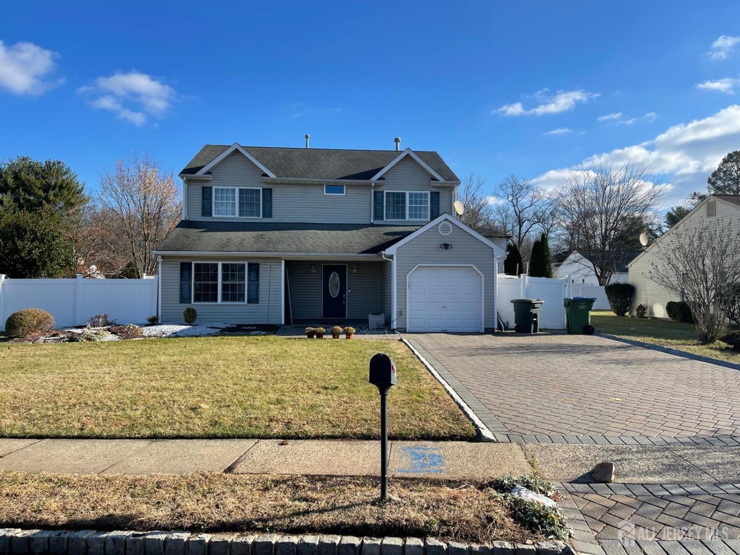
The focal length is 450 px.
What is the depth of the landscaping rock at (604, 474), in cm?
427.7
